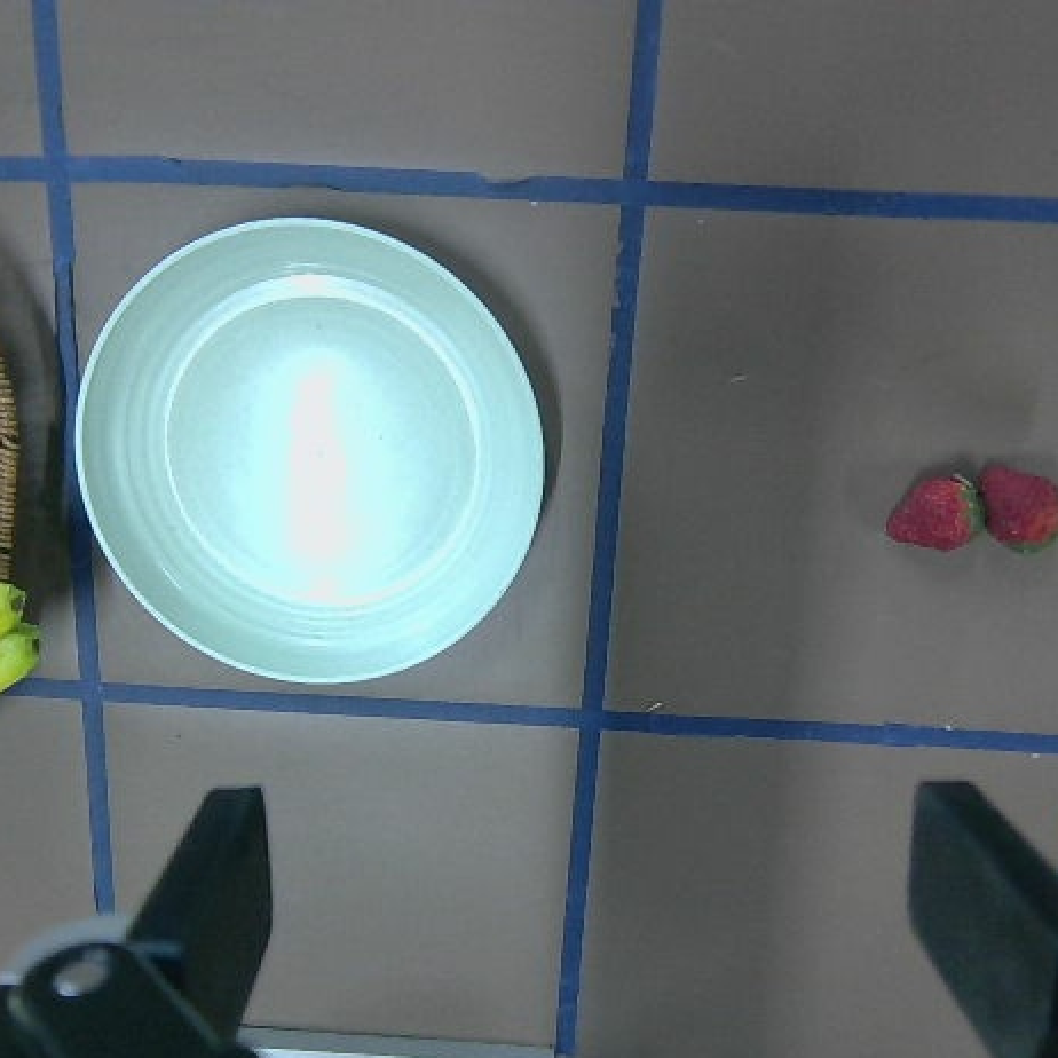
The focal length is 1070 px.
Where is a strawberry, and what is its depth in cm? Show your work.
Pixel: (937, 516)
Edges: (934, 477), (934, 548)
Size in pixels = 548 - 477 = 71 px
Actual size ≈ 3.0 cm
Depth = focal length * actual size / size in pixels = 1070 * 3.0 / 71 = 45.2 cm
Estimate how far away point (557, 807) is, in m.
0.523
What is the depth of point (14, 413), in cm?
43.7
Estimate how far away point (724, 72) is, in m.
0.424
